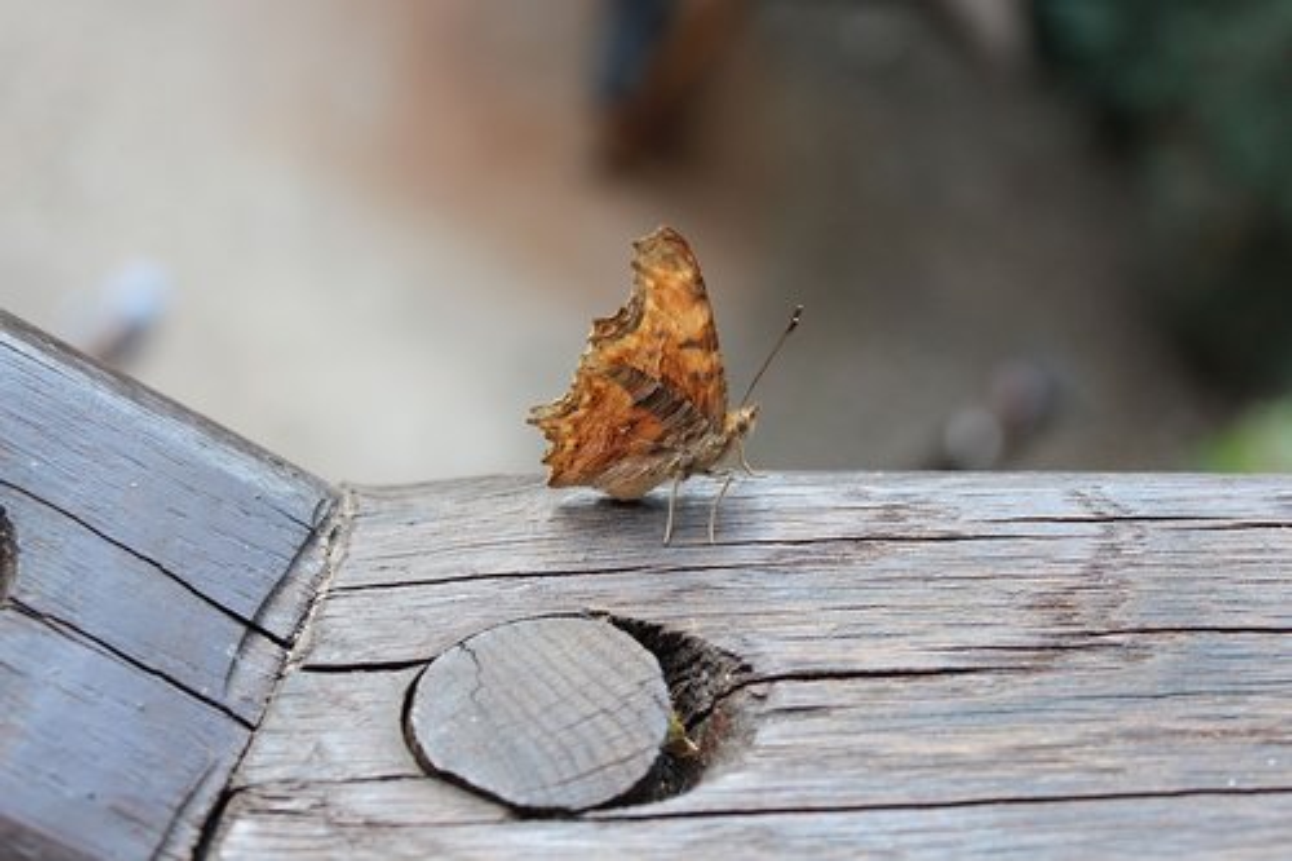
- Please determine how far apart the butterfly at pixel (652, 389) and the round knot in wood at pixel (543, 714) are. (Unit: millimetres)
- 71 millimetres.
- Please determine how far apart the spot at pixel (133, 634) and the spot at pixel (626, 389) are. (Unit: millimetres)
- 83 millimetres.
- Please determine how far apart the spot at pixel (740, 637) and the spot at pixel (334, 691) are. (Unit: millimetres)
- 42 millimetres.
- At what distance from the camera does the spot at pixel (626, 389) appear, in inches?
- 13 inches.
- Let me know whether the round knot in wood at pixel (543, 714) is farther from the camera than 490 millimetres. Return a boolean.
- False
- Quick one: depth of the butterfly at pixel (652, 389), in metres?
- 0.32 metres.
